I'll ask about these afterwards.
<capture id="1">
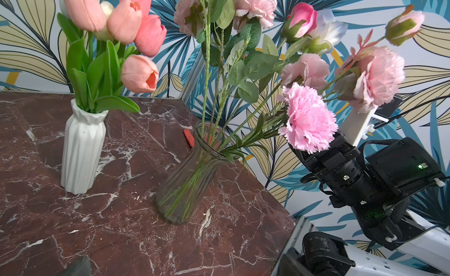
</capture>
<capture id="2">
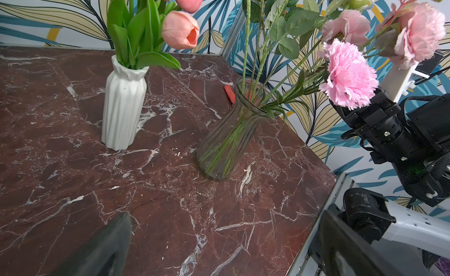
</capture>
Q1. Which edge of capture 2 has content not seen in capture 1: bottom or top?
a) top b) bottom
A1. b

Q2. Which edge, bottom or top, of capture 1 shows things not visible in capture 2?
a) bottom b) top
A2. b

